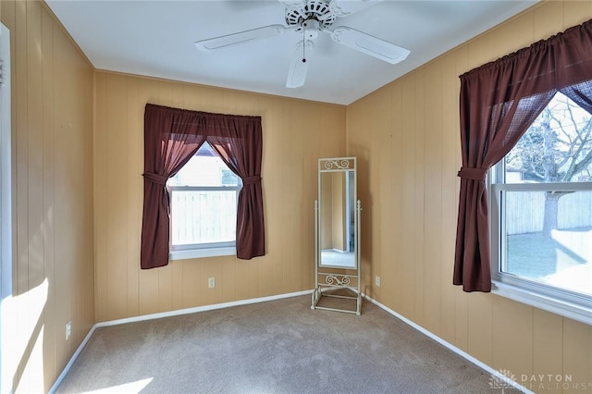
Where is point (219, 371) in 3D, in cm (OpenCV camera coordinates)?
(-57, 131, 197)

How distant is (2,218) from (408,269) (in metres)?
3.01

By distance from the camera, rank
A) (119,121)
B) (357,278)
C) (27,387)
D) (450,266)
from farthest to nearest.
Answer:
(357,278) → (119,121) → (450,266) → (27,387)

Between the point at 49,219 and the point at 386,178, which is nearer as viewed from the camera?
the point at 49,219

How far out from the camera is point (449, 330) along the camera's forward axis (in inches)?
88.6

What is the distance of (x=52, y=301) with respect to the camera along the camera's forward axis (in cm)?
175

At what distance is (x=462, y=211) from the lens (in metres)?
2.01

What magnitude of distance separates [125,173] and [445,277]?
3210 millimetres

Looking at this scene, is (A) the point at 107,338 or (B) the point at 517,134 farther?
(A) the point at 107,338

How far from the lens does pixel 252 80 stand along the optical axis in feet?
9.33

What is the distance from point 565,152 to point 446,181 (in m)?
0.76

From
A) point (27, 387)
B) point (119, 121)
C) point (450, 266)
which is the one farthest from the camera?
point (119, 121)

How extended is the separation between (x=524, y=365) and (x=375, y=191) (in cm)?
194

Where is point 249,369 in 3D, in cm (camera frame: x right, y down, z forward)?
(-35, 131, 199)

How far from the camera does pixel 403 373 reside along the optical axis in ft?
6.36

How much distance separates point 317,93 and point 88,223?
2.78 metres

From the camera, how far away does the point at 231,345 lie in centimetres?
230

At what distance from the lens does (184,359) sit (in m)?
2.11

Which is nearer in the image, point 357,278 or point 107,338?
point 107,338

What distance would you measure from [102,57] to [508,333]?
3.94 meters

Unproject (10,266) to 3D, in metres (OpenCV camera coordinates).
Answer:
(-1.43, 0.35, 1.32)

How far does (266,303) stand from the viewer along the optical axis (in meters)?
3.17

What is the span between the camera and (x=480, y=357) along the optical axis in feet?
6.59
